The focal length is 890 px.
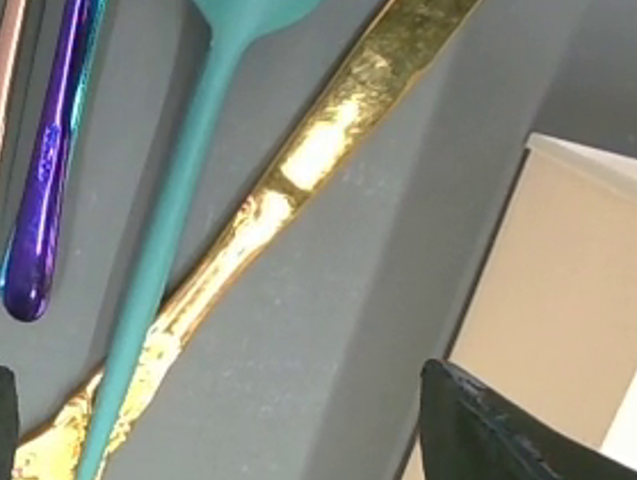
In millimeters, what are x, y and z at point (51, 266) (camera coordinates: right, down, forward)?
(-66, 6, 215)

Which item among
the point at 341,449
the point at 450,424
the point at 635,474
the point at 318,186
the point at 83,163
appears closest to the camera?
the point at 635,474

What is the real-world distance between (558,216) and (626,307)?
3.7 centimetres

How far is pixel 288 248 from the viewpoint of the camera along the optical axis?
24.1 cm

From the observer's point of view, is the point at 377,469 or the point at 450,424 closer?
the point at 450,424

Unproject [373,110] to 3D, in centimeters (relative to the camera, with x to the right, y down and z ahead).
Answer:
(1.3, -3.3, 23.2)

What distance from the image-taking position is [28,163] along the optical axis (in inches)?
8.25

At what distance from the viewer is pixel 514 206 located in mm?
253

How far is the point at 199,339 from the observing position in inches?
9.56

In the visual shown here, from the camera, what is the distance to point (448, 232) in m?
0.26

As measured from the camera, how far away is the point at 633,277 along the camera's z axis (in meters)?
0.21

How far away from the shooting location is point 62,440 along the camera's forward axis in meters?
0.24

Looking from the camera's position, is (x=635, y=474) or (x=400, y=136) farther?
(x=400, y=136)

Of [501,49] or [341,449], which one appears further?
[341,449]

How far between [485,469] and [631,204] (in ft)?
0.38

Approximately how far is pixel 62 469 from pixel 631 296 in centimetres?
15.3

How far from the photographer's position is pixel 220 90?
0.21 metres

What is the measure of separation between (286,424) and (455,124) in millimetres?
98

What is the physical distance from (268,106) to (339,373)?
83mm

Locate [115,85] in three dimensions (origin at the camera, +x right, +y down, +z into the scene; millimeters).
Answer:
(-49, -37, 211)

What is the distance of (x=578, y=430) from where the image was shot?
212 millimetres

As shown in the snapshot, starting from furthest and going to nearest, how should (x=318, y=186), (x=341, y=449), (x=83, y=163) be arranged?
(x=341, y=449) → (x=318, y=186) → (x=83, y=163)

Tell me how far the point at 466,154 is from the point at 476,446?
14.1cm
